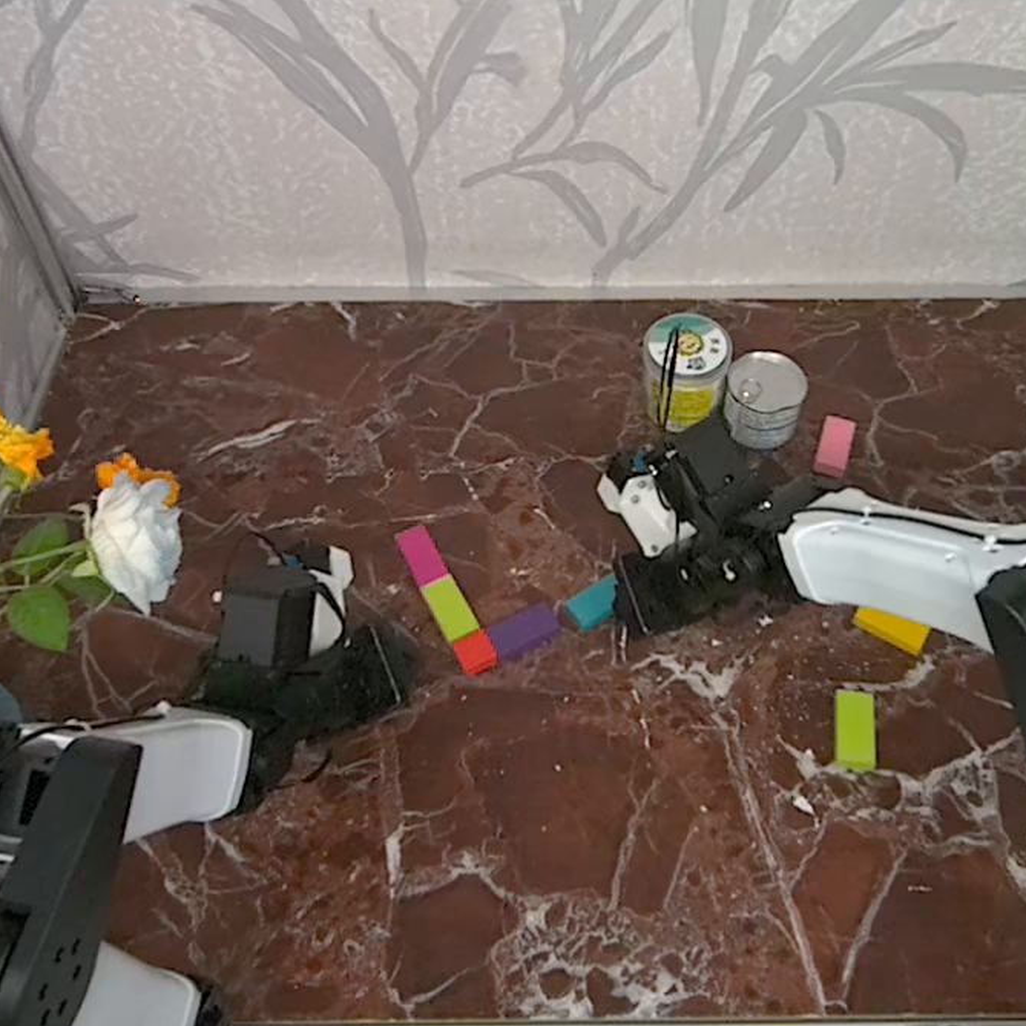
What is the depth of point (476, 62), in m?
1.06
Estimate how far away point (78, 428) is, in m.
1.12
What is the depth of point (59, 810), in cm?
47.2
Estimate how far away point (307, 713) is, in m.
0.79
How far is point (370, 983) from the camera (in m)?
0.80
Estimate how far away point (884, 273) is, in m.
1.26
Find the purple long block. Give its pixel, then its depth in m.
(539, 626), 0.975 m
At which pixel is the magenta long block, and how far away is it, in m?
(424, 557), 1.006 m
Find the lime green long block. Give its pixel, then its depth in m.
(459, 618), 0.973 m
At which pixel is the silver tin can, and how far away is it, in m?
(764, 394), 1.075 m
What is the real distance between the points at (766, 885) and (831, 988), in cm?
7.9
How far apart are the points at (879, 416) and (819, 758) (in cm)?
36.7
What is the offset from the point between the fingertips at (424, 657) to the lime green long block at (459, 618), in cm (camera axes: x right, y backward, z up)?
2.7, -3.0, 2.6
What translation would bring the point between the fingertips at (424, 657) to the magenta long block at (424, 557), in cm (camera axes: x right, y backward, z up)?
-0.7, -6.3, 7.4
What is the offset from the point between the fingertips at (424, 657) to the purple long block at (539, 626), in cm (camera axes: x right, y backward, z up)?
9.6, -3.2, 1.9
